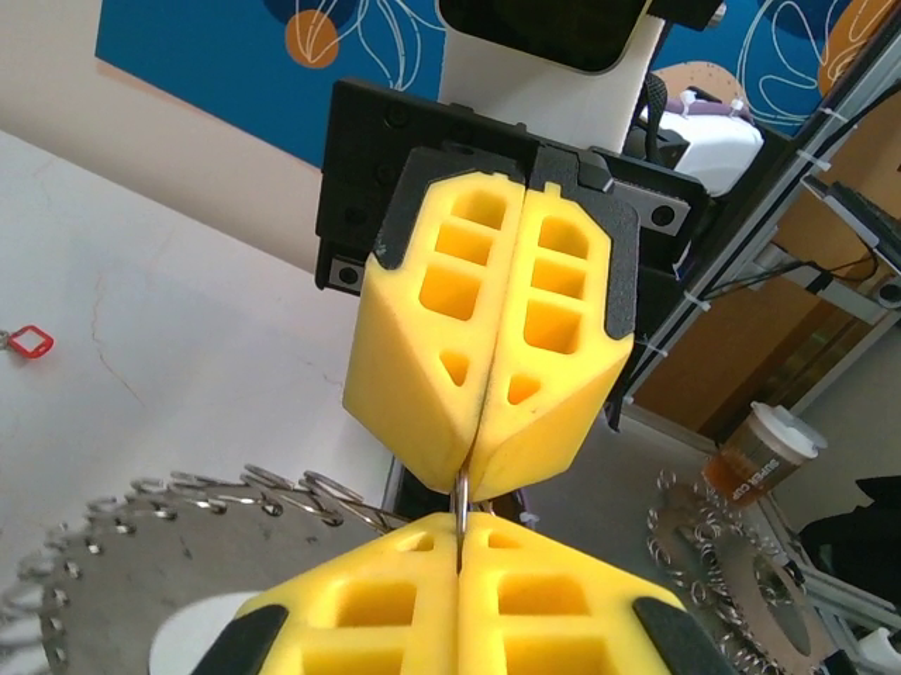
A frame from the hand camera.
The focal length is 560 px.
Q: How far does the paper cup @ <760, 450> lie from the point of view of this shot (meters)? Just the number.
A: 0.714
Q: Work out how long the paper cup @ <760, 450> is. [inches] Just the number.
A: 5.4
